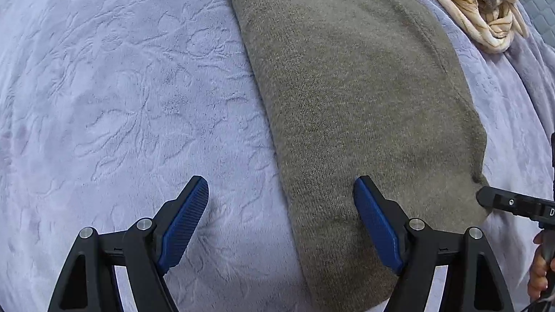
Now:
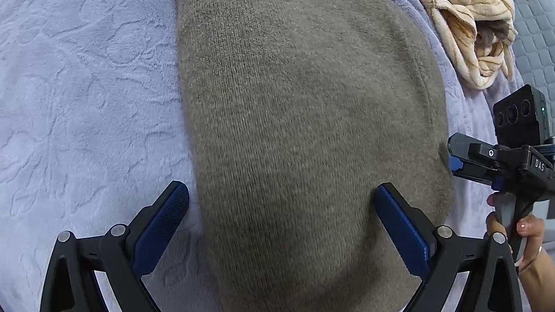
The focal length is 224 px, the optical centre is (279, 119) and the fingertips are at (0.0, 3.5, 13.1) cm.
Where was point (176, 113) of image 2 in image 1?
[248, 85]
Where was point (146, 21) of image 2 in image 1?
[214, 27]
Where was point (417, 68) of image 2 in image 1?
[419, 28]
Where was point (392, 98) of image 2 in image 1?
[402, 50]
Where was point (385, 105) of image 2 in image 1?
[397, 54]
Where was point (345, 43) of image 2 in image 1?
[358, 18]
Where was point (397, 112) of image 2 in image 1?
[409, 59]
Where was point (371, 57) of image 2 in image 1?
[380, 26]
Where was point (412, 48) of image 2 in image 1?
[412, 15]
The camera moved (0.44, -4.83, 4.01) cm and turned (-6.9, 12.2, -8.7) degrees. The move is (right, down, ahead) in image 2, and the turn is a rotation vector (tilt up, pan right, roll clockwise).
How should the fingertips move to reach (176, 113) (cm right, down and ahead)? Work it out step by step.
In image 1: (248, 85)
Lens distortion: small
With the camera's turn undone = (248, 85) rotated by (6.9, -12.2, 8.7) degrees = (204, 46)
Shift in y = 46 - 113 = -67 px
Pixels from centre = 46 - 119 = -73 px
Depth = (focal length · move down - pixels from centre · move ahead) / shift = (224 · (-4.83) - (-73) · 4.01) / (-67) = (-1081.92 - (-292.73)) / (-67) = -789.19 / (-67) = 11.8 cm
Right of the camera ≈ -5.8 cm
Down from the camera ≈ -0.3 cm
From the fingertips = (right, down, depth) - fingertips = (-5.8, -0.3, 11.8) - (0.0, 3.5, 13.1) = (-5.8, -3.8, -1.3) cm
If I closed now, would that point be between the fingertips? no
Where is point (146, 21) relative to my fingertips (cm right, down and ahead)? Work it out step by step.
In image 1: (214, 27)
Lens distortion: too large to triangulate
Estimated depth ≈ 11.1 cm
Right of the camera ≈ -8.2 cm
Down from the camera ≈ -6.1 cm
From the fingertips = (right, down, depth) - fingertips = (-8.2, -6.1, 11.1) - (0.0, 3.5, 13.1) = (-8.2, -9.6, -2.0) cm
If I closed now, would that point be between the fingertips? no
